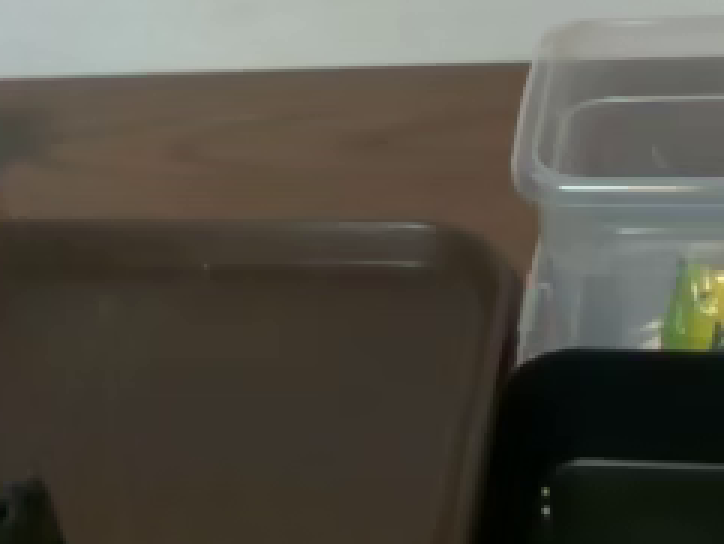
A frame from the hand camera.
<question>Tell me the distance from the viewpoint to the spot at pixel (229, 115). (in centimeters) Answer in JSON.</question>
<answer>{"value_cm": 58.8}</answer>
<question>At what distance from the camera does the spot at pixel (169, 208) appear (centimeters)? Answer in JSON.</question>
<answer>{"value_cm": 50.9}</answer>
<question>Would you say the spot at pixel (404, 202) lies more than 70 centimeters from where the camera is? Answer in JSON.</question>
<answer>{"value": false}</answer>
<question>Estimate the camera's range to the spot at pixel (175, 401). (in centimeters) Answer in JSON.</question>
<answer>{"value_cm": 38.4}</answer>
